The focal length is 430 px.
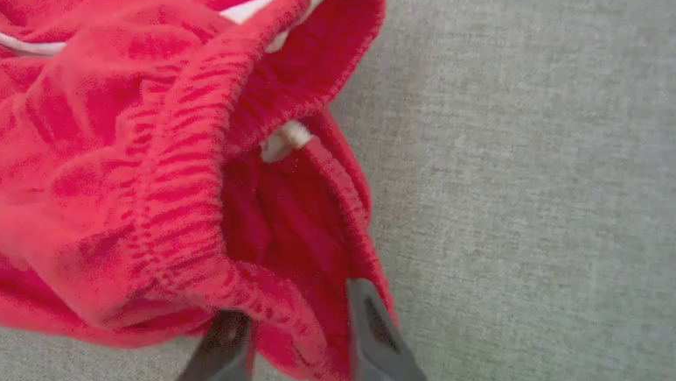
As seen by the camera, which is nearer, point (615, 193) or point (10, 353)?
point (615, 193)

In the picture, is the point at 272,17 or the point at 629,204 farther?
the point at 629,204

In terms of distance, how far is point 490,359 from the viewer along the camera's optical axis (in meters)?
0.116

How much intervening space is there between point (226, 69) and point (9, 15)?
13.0 cm

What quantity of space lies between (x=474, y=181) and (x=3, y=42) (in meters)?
0.168

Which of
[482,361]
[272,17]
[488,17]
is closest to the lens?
[272,17]

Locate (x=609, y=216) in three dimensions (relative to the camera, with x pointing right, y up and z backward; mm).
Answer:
(72, -7, -120)

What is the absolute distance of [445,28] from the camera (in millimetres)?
142

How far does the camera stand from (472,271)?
0.402 feet

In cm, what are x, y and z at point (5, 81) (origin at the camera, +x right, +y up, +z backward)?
(-11.5, 3.8, -14.3)

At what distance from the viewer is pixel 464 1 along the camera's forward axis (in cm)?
14.4

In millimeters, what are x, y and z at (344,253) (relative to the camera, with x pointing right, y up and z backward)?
(2, -18, -123)

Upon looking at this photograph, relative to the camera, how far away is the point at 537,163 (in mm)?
127

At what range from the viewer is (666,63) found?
5.02 inches

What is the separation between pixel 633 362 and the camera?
11.0cm

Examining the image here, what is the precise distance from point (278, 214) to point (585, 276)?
0.276 ft

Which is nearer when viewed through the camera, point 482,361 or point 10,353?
point 482,361

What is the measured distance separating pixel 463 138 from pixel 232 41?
0.074m

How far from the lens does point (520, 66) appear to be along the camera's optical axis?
0.134 m

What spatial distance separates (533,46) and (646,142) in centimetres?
4.1

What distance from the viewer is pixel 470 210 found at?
12.7cm

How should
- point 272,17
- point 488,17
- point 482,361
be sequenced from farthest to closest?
point 488,17, point 482,361, point 272,17

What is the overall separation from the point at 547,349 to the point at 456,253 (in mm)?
34
